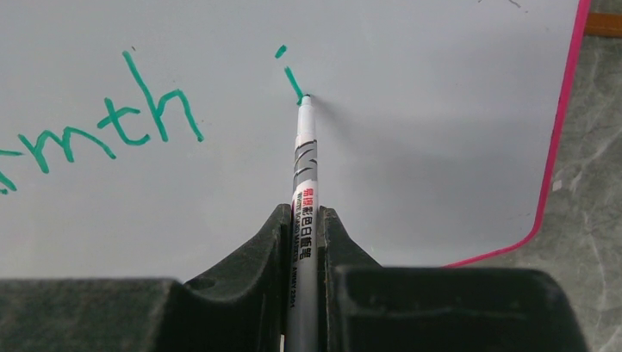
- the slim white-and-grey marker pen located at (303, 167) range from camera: 153 mm
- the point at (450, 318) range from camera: 32 mm
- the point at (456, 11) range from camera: 171 mm
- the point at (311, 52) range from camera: 175 mm
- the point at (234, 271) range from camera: 86 mm
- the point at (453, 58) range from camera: 186 mm
